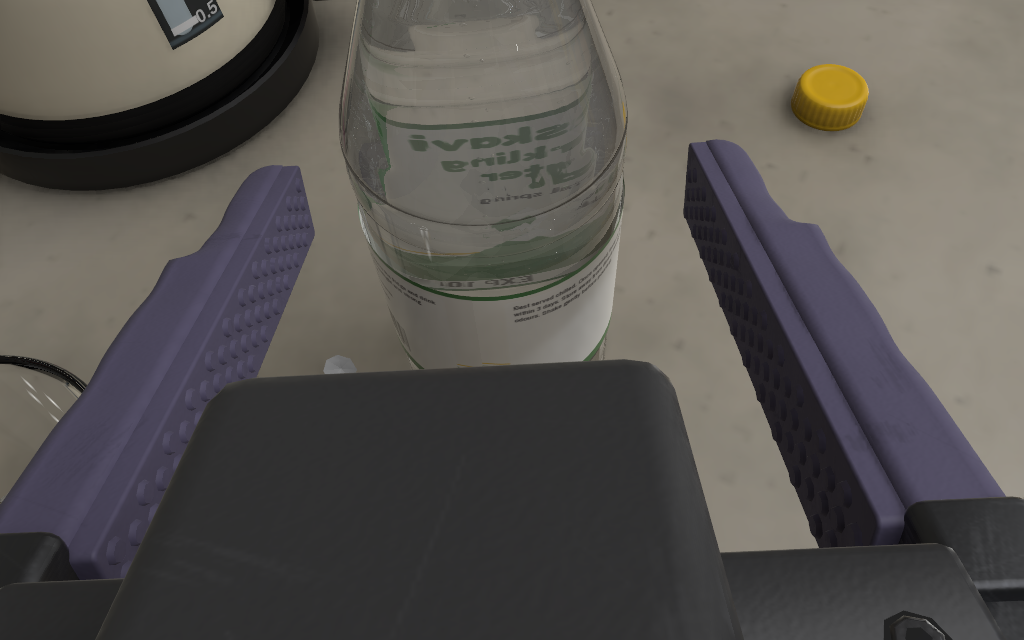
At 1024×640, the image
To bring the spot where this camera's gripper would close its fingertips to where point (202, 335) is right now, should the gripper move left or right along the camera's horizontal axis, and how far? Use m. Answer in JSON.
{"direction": "left", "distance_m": 0.042}

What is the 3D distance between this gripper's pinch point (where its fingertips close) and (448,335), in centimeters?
4.0

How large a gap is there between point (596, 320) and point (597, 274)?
0.022 meters

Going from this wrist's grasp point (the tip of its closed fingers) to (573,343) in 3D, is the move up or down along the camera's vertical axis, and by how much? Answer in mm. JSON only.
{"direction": "down", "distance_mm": 34}

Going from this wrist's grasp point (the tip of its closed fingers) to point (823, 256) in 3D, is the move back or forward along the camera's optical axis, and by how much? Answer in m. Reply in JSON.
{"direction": "back", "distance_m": 0.046}

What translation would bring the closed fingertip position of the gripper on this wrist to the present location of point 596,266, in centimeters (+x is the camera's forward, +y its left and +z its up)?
(1.4, -2.3, -1.6)

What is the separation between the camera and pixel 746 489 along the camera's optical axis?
0.260m

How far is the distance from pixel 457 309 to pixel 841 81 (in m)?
0.255

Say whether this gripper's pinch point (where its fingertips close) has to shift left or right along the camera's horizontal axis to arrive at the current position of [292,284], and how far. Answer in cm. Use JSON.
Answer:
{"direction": "left", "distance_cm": 4.0}

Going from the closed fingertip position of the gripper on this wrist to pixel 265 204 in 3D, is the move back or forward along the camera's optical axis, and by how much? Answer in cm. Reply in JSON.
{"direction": "back", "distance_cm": 1.9}

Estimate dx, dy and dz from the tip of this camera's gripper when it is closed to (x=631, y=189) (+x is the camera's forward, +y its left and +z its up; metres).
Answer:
(0.168, -0.055, 0.028)

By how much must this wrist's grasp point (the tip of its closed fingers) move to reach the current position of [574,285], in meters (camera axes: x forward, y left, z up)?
(0.012, -0.018, -0.020)

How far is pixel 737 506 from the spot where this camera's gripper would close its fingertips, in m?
0.150

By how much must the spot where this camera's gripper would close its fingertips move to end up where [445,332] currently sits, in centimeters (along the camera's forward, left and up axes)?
(2.1, 1.3, -3.1)

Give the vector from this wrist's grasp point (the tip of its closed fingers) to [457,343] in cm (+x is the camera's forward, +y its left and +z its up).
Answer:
(2.4, 1.0, -3.4)

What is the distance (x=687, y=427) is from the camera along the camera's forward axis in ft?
0.895

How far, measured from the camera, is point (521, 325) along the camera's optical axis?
182 millimetres

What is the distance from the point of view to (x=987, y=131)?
343mm

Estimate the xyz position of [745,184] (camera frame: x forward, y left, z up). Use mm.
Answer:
(142, -43, 25)

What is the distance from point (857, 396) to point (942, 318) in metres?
0.233
